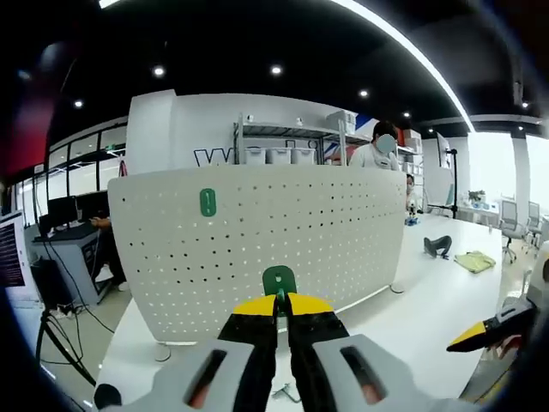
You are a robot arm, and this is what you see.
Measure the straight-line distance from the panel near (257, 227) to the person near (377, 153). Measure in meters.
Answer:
1.57
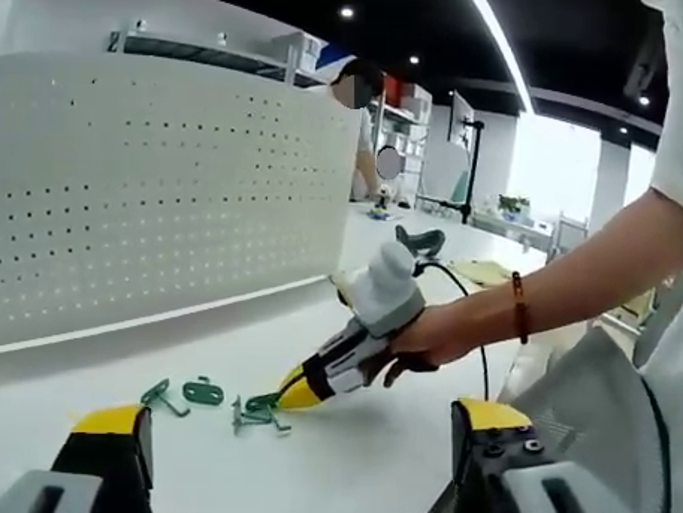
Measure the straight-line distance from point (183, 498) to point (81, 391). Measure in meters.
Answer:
0.18
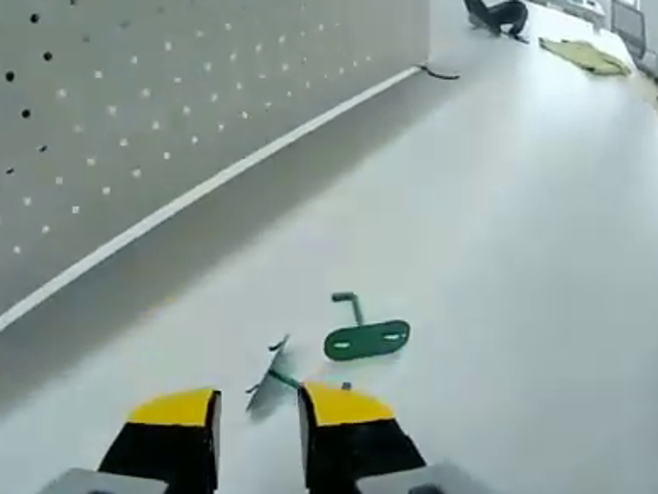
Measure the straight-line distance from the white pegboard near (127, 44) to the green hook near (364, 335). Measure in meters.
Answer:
0.22
